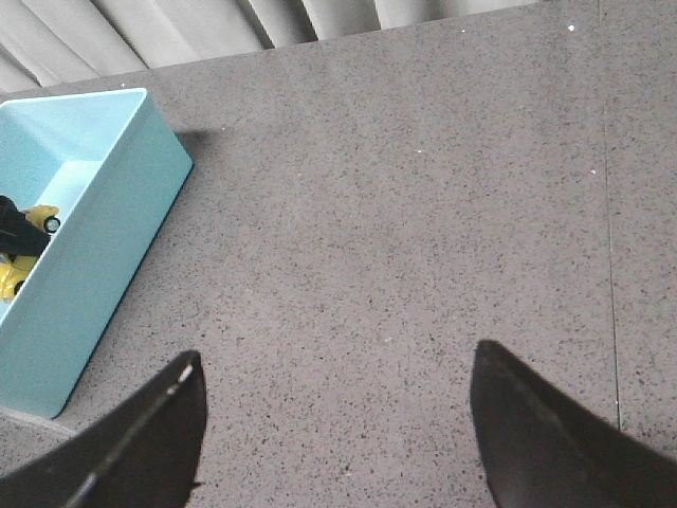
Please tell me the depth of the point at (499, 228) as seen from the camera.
42.0 cm.

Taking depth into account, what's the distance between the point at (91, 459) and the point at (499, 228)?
38.7 cm.

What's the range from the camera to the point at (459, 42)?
56.3 cm.

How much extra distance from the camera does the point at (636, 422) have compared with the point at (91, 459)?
24.1 cm.

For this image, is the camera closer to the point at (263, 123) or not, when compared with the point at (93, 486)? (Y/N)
N.

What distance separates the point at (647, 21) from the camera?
48.6 cm.

